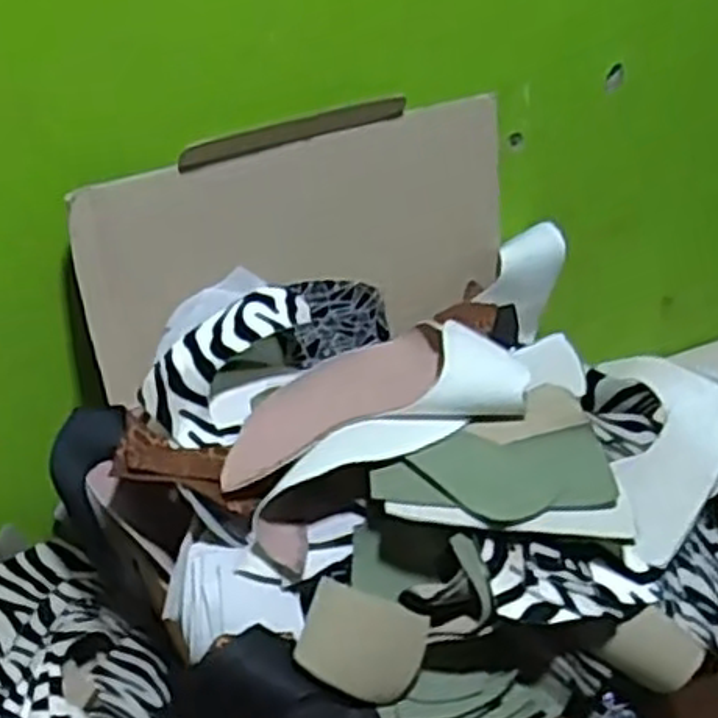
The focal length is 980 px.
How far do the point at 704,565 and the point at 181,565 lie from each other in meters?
0.29

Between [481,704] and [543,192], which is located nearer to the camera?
[481,704]

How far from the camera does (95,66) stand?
57.5 cm

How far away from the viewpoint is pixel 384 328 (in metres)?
0.70

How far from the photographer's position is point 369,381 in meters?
0.58

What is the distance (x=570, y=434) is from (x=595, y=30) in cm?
32.3

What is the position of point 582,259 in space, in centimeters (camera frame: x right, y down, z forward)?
(18.9, -8.3, 83.7)

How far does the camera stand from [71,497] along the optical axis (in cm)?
60.5

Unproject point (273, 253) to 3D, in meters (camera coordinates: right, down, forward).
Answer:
(-0.056, -0.069, 0.650)

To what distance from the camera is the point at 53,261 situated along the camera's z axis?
1.954ft

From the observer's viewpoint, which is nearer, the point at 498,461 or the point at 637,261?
the point at 498,461

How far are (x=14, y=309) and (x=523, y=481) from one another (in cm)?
32.9

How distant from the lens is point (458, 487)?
1.650 feet

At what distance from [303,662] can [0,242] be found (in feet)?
0.99

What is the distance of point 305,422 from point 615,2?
37.8cm

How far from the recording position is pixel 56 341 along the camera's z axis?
62.9cm

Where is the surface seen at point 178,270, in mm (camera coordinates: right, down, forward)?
(-113, -55, 613)

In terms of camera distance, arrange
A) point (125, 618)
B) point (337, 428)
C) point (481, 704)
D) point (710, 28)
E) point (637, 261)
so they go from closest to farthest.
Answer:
point (481, 704) → point (337, 428) → point (125, 618) → point (710, 28) → point (637, 261)

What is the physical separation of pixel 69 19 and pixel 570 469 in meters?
0.37

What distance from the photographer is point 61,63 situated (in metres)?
0.56

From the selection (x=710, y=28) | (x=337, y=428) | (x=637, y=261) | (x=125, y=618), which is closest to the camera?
(x=337, y=428)

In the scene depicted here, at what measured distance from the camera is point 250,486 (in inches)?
20.96
